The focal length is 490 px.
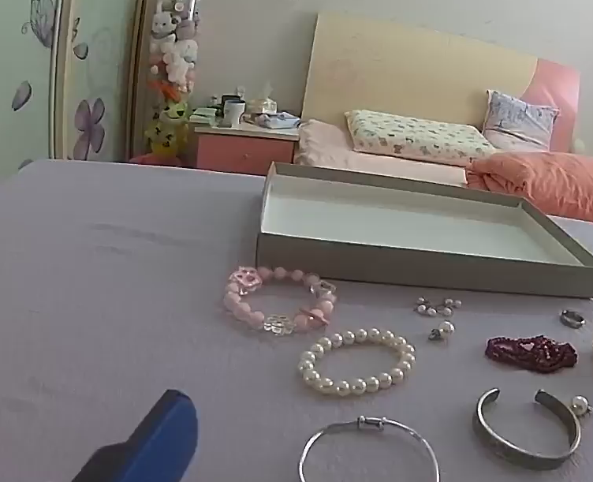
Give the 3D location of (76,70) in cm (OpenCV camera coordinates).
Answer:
(-84.1, -61.7, 158.7)

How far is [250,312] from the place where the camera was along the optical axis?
32.6 cm

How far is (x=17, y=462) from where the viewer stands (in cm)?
19.5

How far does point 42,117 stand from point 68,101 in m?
0.17

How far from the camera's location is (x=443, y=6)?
7.189ft

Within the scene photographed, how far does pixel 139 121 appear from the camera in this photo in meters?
2.33

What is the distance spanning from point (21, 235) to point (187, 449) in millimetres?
393

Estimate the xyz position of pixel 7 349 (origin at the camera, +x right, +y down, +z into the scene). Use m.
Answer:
(-0.192, 0.065, 0.269)

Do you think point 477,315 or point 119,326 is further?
point 477,315

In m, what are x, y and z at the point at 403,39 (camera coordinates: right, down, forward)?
(0.491, -1.001, 2.214)

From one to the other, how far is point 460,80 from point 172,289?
90.38 inches

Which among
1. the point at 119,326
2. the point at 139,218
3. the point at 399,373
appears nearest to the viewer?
the point at 399,373

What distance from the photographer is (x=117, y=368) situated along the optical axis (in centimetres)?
27.0

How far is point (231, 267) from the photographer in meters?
0.40

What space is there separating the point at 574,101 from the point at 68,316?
2743 millimetres

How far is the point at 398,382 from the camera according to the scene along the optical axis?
11.18 inches

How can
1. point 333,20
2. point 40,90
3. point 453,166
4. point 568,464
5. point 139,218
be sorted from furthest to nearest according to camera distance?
point 333,20 > point 453,166 > point 40,90 > point 139,218 > point 568,464

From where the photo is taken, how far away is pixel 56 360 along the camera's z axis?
26.8 cm

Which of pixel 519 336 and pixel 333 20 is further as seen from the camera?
pixel 333 20

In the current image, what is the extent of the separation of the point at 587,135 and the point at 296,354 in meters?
2.84

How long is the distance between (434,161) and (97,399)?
1928mm

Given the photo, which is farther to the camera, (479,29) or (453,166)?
(479,29)

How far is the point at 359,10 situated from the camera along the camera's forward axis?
87.02 inches
